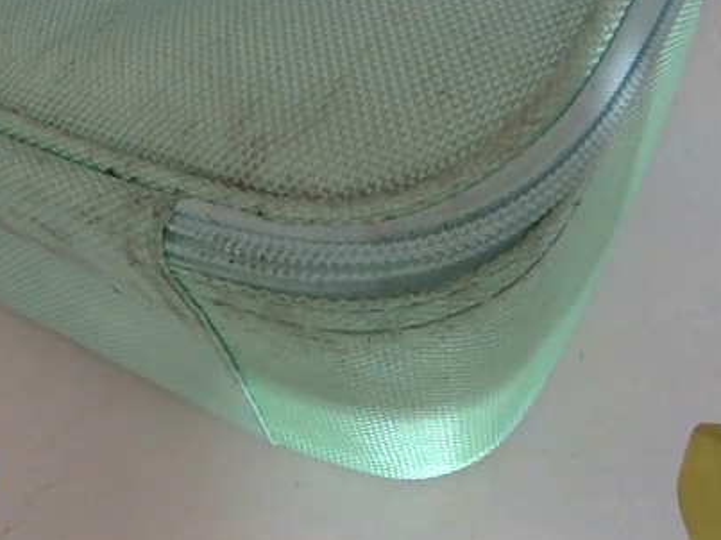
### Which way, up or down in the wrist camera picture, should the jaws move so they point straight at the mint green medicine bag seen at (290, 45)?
Up.

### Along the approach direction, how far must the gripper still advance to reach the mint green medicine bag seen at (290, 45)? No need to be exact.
Approx. 43 millimetres.

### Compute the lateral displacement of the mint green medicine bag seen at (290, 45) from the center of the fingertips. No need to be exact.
7 millimetres to the left.

